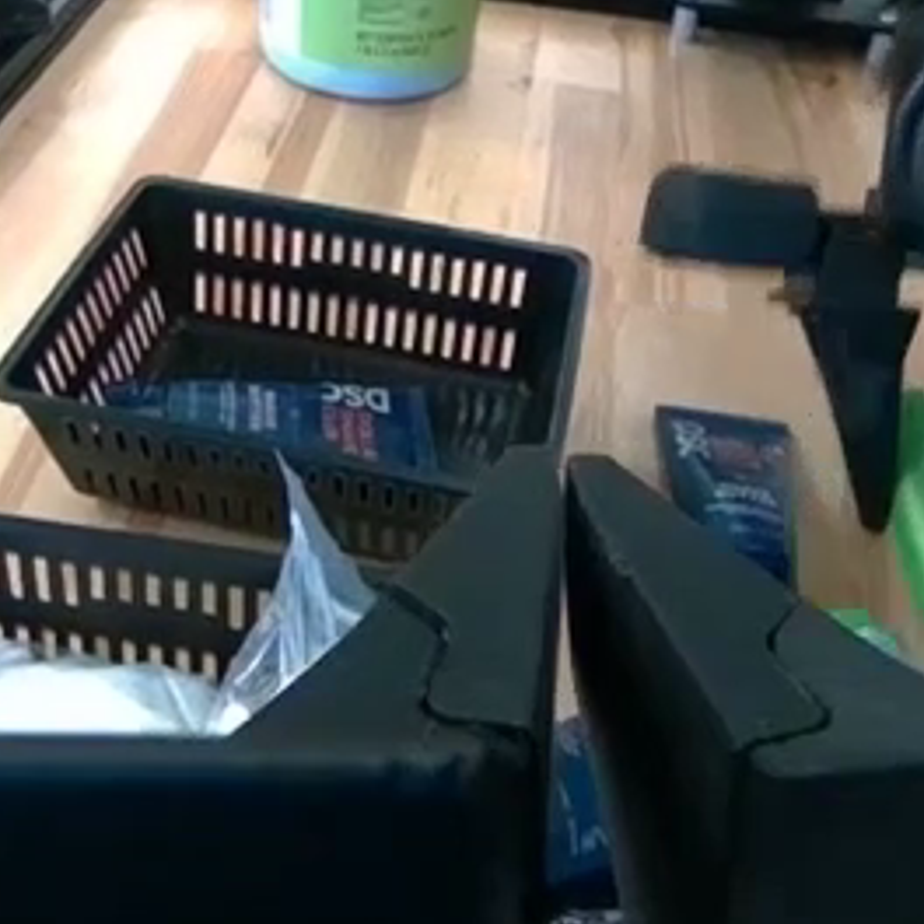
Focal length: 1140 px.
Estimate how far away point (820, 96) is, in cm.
58.3
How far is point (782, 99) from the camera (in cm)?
57.7
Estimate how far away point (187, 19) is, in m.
0.594
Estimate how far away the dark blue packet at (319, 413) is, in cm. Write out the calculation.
True span ≈ 8.8 cm
Endpoints: (154, 385), (430, 432)
Apparent span = √((430 - 154)² + (432 - 385)²) = 280 px
Depth = focal length · true span / apparent span = 1140 · 8.8 / 280 = 35.8 cm
